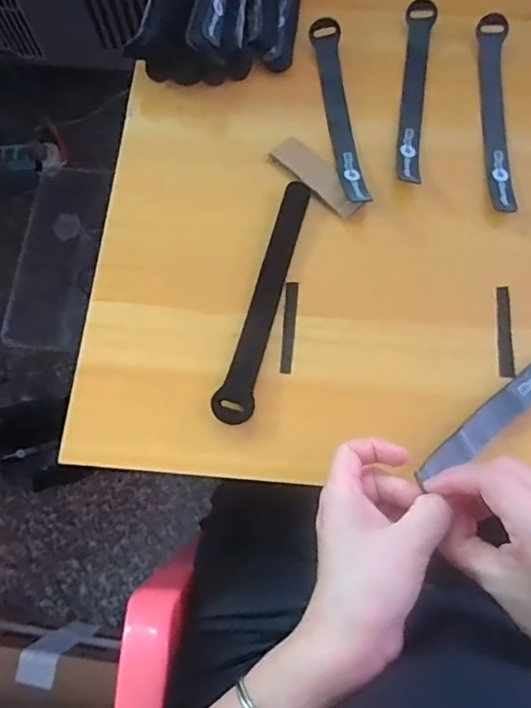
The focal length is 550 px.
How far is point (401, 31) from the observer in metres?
0.511

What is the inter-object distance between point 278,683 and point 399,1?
572mm

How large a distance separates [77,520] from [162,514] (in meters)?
0.132

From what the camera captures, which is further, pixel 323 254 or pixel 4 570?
pixel 4 570

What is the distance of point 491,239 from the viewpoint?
444 mm

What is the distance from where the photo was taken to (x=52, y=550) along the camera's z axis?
2.860 feet

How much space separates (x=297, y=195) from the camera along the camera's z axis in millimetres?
447

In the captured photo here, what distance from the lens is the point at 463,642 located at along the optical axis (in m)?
0.298

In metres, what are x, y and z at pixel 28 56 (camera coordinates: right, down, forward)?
(-0.475, -0.597, 1.061)

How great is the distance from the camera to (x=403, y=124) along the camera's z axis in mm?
478

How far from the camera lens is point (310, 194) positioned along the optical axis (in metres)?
0.449

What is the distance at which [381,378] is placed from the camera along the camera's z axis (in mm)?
400

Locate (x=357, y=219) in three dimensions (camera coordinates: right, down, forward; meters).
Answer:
(0.076, -0.112, 0.447)

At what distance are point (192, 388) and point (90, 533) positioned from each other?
57.2cm

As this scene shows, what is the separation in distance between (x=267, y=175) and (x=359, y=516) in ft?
0.943

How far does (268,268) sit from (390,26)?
0.287 meters

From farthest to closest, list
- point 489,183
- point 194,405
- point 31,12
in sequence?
1. point 31,12
2. point 489,183
3. point 194,405

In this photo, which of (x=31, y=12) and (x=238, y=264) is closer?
(x=238, y=264)

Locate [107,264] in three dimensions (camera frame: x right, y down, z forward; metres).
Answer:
(-0.126, -0.073, 0.439)

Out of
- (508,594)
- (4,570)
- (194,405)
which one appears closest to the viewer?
(508,594)

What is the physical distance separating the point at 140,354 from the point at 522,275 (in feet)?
0.997

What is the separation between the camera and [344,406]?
39.9cm

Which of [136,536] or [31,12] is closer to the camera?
[136,536]
